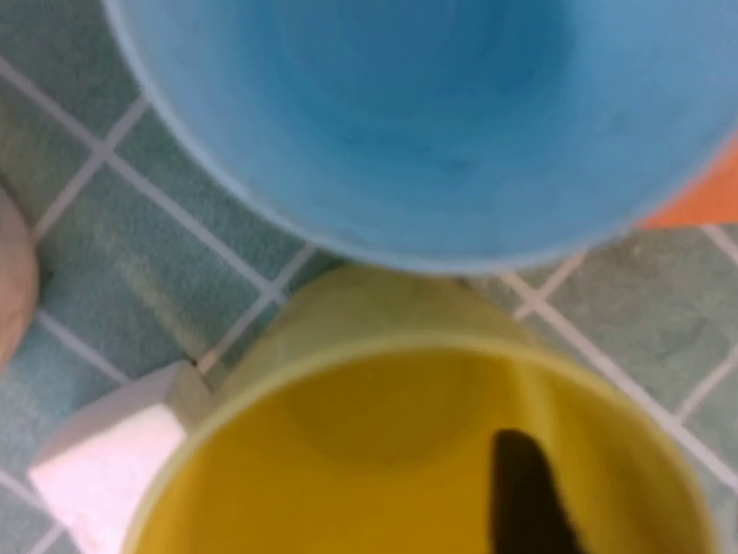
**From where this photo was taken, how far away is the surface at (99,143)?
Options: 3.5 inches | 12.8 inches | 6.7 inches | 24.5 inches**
6.7 inches

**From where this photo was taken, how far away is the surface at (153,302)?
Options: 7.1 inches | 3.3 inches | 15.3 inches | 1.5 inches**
7.1 inches

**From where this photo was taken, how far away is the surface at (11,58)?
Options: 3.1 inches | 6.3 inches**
6.3 inches

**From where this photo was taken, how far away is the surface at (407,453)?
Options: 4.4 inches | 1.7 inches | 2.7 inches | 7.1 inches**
7.1 inches

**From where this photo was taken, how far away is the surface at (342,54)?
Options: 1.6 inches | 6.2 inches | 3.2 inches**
6.2 inches

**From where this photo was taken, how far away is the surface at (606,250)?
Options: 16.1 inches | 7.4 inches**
7.4 inches

